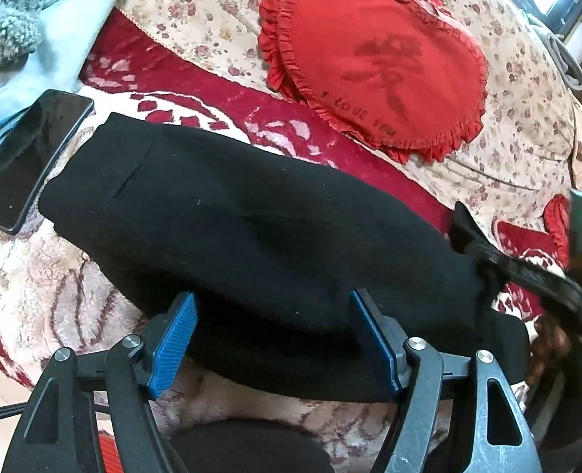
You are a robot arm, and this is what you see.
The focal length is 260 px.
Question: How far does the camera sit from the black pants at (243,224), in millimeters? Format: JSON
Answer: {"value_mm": 146}

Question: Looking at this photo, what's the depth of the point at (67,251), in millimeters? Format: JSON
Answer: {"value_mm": 123}

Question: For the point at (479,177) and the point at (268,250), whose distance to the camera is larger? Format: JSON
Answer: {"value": "point at (479,177)"}

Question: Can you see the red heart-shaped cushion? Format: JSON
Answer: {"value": true}

